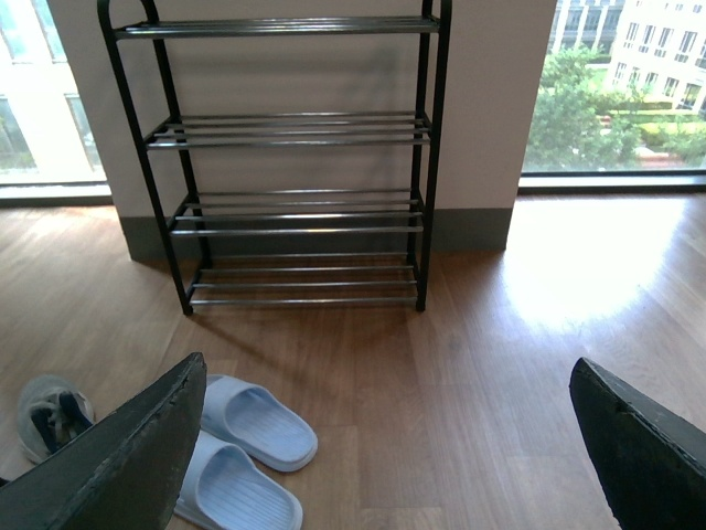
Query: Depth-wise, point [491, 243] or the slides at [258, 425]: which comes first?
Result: slides at [258, 425]
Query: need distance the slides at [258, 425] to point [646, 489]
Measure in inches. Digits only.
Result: 25.1
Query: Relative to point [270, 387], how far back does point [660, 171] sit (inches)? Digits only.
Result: 25.9
